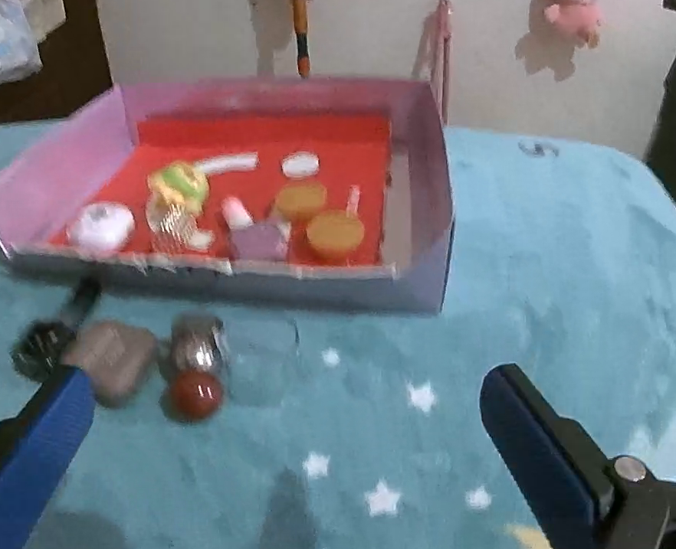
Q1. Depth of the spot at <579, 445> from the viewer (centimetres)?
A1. I'd say 7.8 cm.

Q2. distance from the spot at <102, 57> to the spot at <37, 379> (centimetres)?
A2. ~143.3 cm

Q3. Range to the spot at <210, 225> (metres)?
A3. Maybe 0.342 m.

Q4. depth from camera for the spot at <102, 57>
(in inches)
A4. Approximately 50.2 in.

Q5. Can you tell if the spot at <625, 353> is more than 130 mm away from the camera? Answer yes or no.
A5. yes

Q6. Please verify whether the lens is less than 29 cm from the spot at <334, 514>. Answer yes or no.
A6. yes

